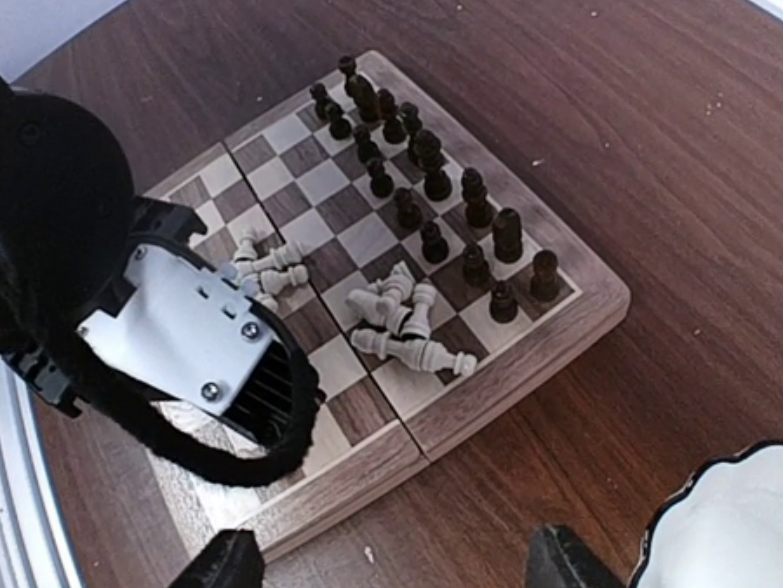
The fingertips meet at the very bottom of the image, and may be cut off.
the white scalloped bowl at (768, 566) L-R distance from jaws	19 cm right.
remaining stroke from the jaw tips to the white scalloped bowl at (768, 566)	8 cm.
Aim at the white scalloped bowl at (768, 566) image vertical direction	Down.
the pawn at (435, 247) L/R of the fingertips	Right.
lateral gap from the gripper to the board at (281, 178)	8 cm left.
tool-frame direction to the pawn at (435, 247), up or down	Down.
